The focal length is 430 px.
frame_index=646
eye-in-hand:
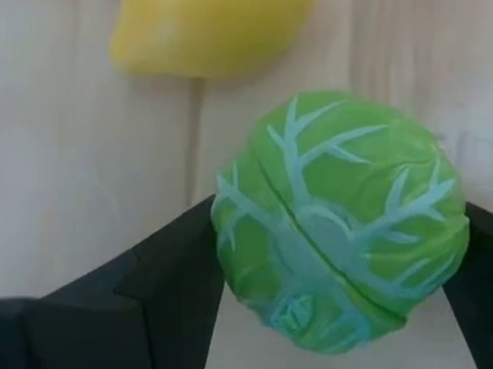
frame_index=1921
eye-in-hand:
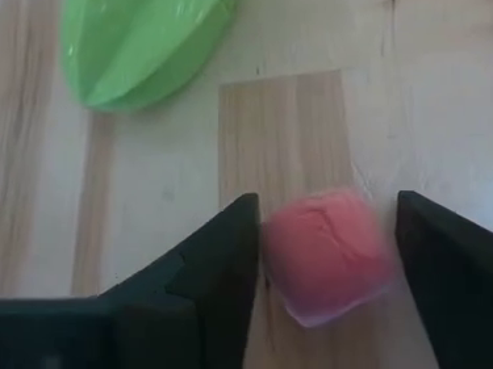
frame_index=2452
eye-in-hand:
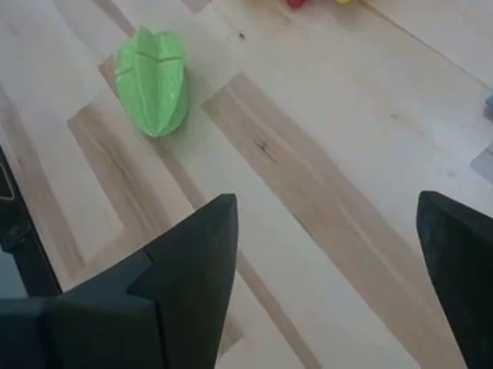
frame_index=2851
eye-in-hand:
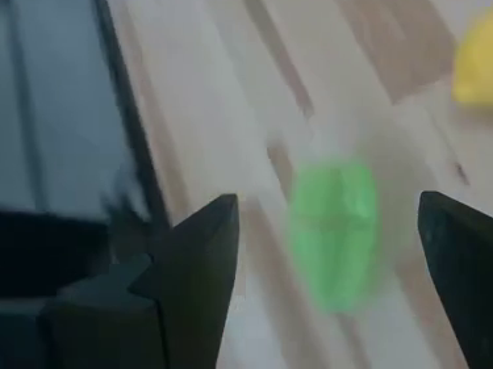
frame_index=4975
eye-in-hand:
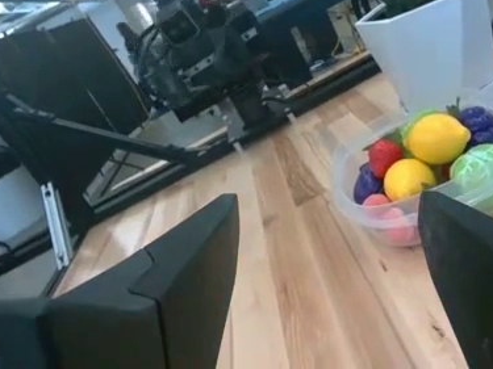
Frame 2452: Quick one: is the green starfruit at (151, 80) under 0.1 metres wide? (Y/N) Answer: Y.
